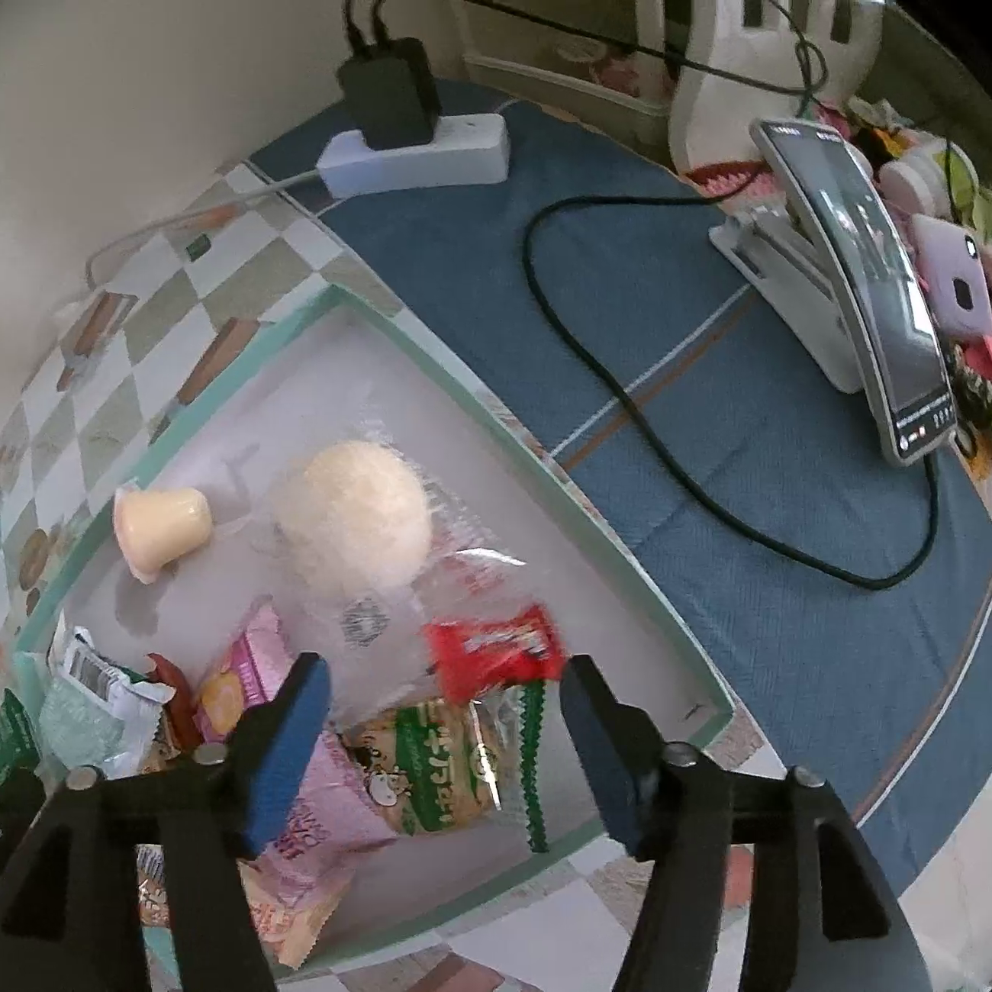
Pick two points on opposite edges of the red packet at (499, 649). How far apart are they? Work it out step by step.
True size ≈ 3.9 cm
Edge pixels: (434, 667), (557, 635)
Apparent size = √((557 - 434)² + (667 - 635)²) = 127 px
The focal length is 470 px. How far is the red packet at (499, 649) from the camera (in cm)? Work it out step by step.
Depth = focal length × true size / apparent size = 470 × 3.9 / 127 = 14.4 cm
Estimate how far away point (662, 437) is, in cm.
16.7
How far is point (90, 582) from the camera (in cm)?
21.2
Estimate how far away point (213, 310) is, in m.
0.239
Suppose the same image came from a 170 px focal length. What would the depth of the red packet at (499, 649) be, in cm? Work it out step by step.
Depth = focal length × true size / apparent size = 170 × 3.9 / 127 = 5.2 cm
